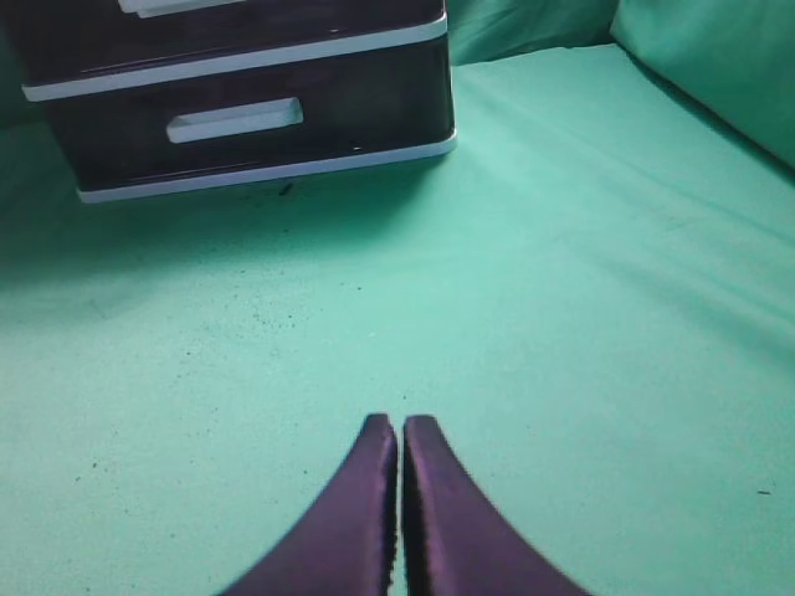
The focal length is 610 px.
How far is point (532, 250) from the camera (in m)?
0.368
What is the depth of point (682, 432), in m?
0.253
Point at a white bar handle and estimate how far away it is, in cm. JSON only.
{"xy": [282, 112], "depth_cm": 43.7}
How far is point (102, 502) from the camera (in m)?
0.274
